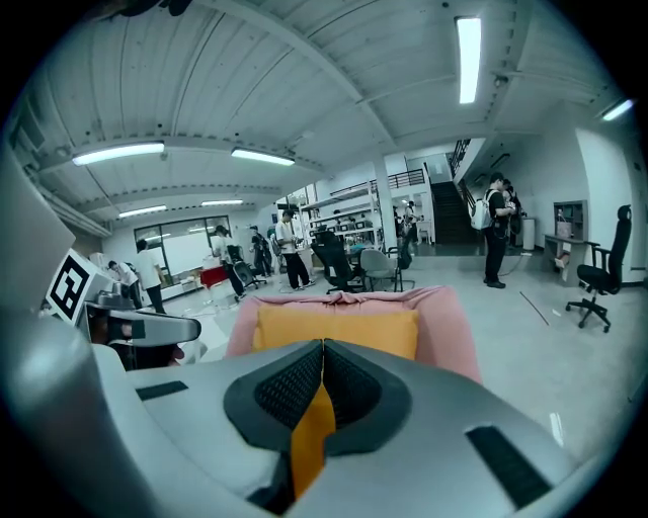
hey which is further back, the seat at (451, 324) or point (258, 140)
Point (258, 140), by depth.
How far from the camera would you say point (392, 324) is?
Roughly 0.9 feet from the viewpoint.
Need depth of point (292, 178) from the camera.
That's 12.9 feet.
